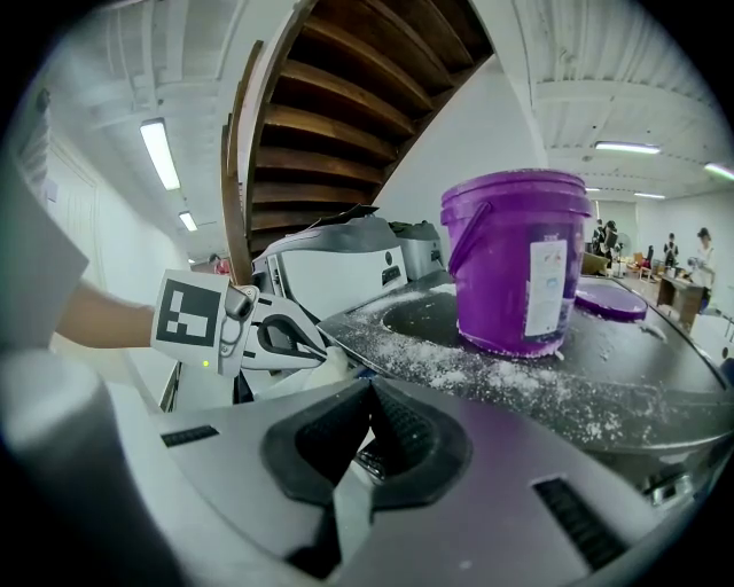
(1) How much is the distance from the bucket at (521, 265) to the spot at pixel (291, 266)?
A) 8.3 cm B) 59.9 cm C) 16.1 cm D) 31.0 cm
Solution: B) 59.9 cm
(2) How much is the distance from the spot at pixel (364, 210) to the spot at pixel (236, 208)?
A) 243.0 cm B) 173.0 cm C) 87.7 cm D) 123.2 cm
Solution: D) 123.2 cm
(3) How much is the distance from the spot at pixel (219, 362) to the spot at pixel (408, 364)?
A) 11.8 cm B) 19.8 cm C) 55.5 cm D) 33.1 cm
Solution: B) 19.8 cm
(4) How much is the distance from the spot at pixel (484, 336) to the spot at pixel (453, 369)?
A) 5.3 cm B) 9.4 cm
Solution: A) 5.3 cm
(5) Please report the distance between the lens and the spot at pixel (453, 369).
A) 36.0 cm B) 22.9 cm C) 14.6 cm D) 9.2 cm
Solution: C) 14.6 cm
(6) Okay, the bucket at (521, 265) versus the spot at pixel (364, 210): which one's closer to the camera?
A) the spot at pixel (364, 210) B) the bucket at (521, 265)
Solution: B) the bucket at (521, 265)
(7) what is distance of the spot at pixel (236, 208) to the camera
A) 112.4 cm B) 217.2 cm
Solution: A) 112.4 cm
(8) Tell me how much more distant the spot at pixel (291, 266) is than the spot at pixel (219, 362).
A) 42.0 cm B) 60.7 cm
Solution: A) 42.0 cm
